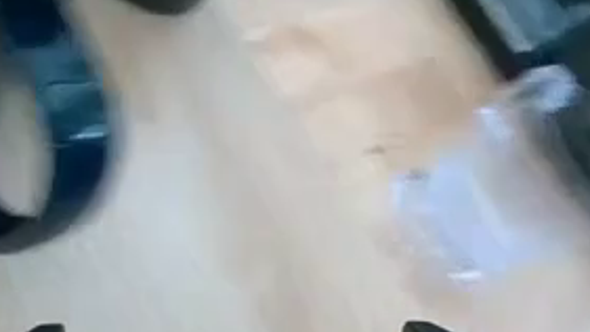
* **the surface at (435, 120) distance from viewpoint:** 42.8cm
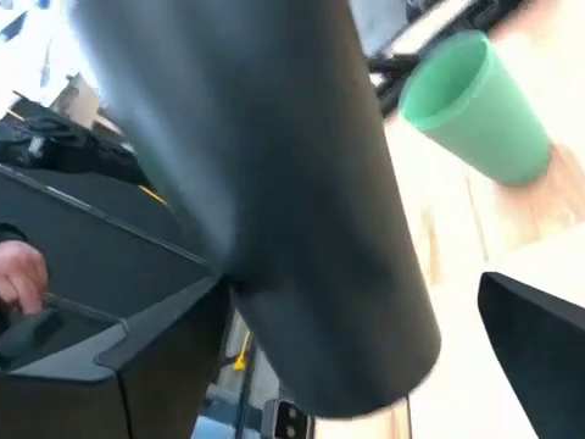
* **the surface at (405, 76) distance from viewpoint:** 57.1cm
